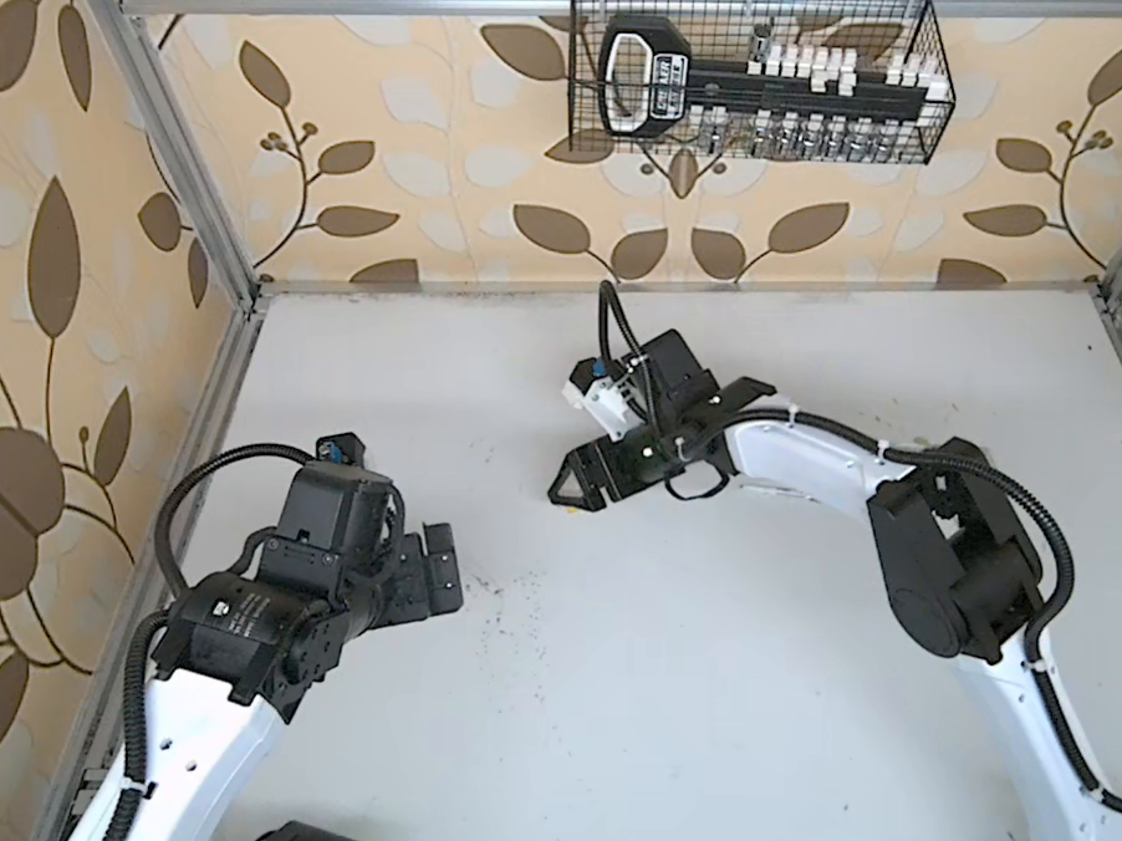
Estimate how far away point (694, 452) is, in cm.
78.6
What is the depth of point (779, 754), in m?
0.85
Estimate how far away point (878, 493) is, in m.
0.63
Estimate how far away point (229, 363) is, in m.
1.24
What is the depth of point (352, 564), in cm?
58.9
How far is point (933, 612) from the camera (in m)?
0.61
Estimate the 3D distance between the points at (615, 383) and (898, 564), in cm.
39.6
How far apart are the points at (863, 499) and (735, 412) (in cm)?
16.4
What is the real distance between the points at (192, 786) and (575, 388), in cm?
56.6
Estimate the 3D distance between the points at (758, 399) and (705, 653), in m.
0.28
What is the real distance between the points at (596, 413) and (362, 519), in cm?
38.9
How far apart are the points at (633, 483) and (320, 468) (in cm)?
41.0
